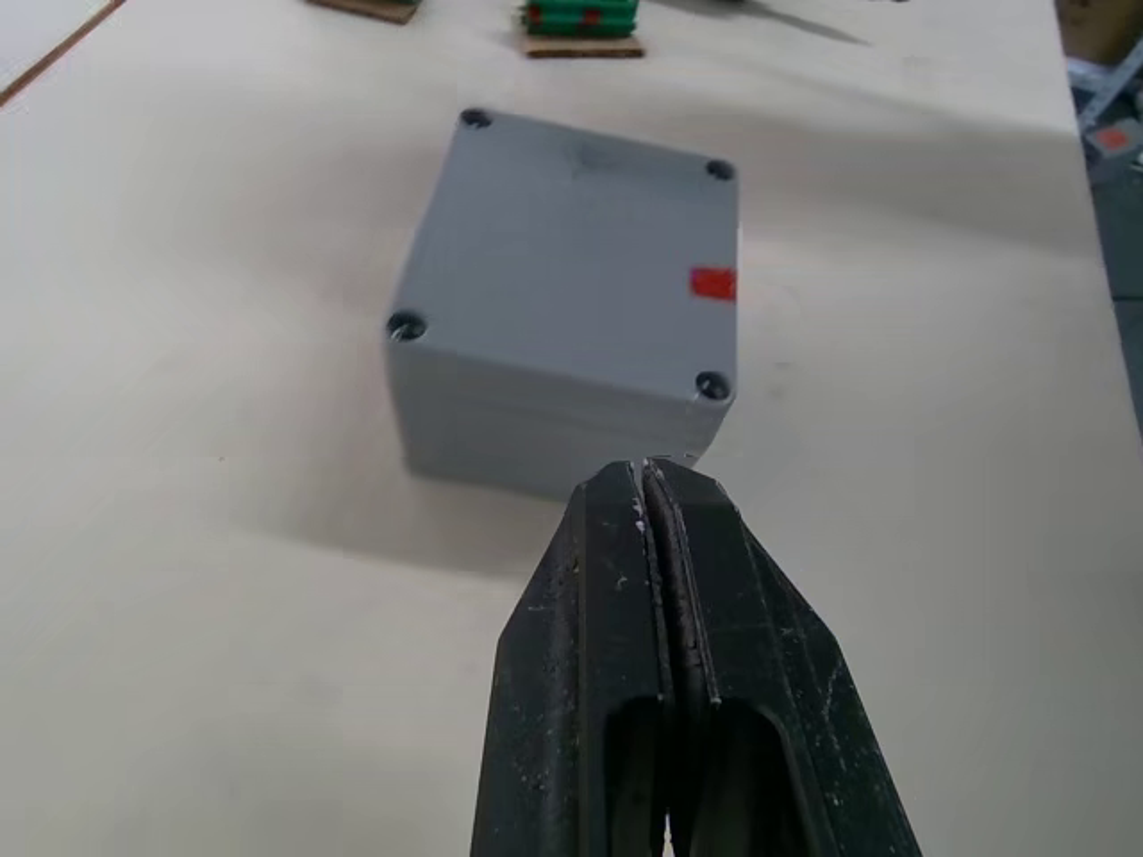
In reality, the grey box near <561, 322> is 7.0 cm wide.
The real-world distance between the shallow square grey plastic lid near <561, 241> and the grey box near <561, 322> is approximately 2.2 cm.
In this image, the depth of the shallow square grey plastic lid near <561, 241> is roughly 15.4 cm.
